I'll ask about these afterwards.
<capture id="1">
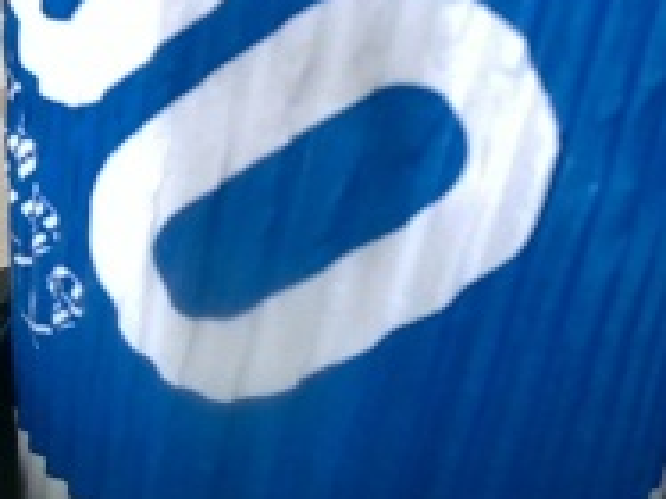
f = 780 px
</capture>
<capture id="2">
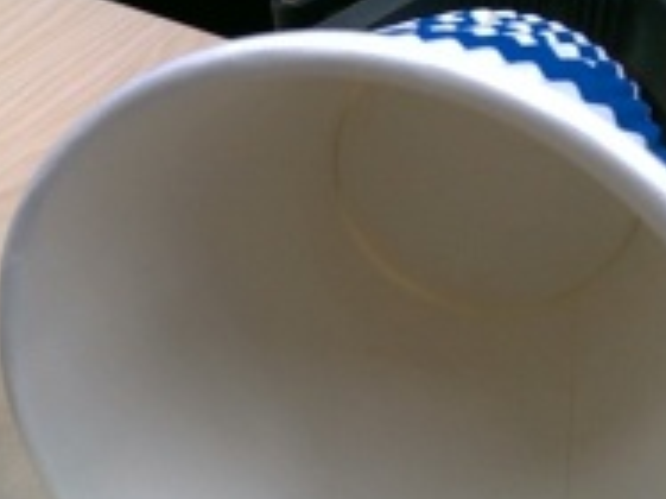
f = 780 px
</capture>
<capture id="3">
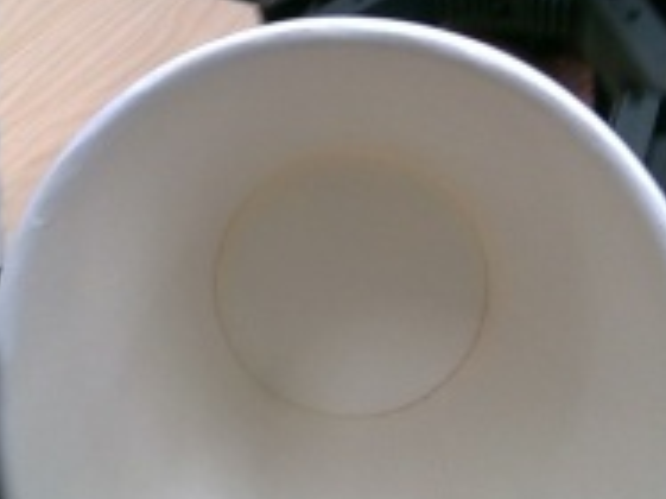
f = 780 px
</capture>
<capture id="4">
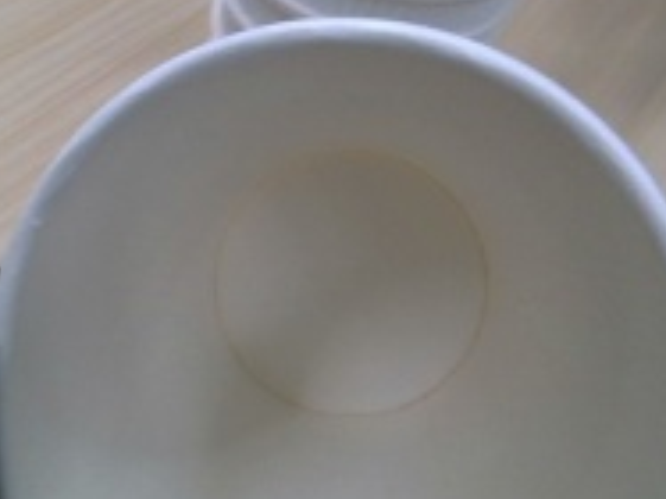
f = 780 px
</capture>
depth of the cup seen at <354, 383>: 11.3 cm
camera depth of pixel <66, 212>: 7.7 cm
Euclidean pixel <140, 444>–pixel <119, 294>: 1.9 cm
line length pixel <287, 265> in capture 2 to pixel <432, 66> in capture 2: 5.3 cm
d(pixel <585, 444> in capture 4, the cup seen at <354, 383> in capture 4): 3.6 cm
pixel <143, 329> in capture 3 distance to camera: 9.2 cm
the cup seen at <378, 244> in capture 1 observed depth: 4.9 cm
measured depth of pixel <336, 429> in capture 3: 10.9 cm
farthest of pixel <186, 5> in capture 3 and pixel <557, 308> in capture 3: pixel <186, 5> in capture 3
